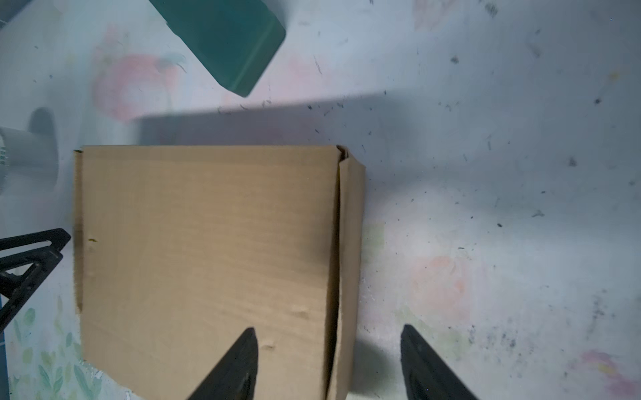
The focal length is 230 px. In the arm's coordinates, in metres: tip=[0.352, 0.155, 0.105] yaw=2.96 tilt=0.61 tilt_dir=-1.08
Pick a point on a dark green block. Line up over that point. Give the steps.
Dark green block: pixel (232, 32)
Spot straight below the gripper: (369, 278)
Offset right in the picture ≈ -0.107 m
Offset up in the picture ≈ 0.188 m
Picture right, in the arm's axes = (cos(yaw), sin(yaw)) = (cos(2.96), sin(2.96)) = (-0.984, 0.181)
Picture up, in the arm's axes = (-sin(yaw), cos(yaw)) = (-0.181, -0.984)
Move = offset right · picture right + offset up · picture up = -0.107 · (-0.984, 0.181) + 0.188 · (-0.181, -0.984) = (0.071, -0.204) m
Target = tip + move = (0.352, 0.155) + (0.071, -0.204) = (0.423, -0.049) m
Length of the move = √(0.071² + (-0.204)²) = 0.216 m
Lined up already (within 0.02 m)? 0.216 ≥ 0.02, so no
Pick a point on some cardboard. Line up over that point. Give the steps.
Cardboard: pixel (219, 243)
Spot straight below the gripper: (369, 278)
Offset right in the picture ≈ -0.093 m
Offset up in the picture ≈ 0.028 m
Picture right, in the arm's axes = (cos(yaw), sin(yaw)) = (cos(2.96), sin(2.96)) = (-0.984, 0.181)
Picture up, in the arm's axes = (-sin(yaw), cos(yaw)) = (-0.181, -0.984)
Move = offset right · picture right + offset up · picture up = -0.093 · (-0.984, 0.181) + 0.028 · (-0.181, -0.984) = (0.086, -0.044) m
Target = tip + move = (0.352, 0.155) + (0.086, -0.044) = (0.438, 0.111) m
Length of the move = √(0.086² + (-0.044)²) = 0.097 m
Lined up already (within 0.02 m)? 0.097 ≥ 0.02, so no
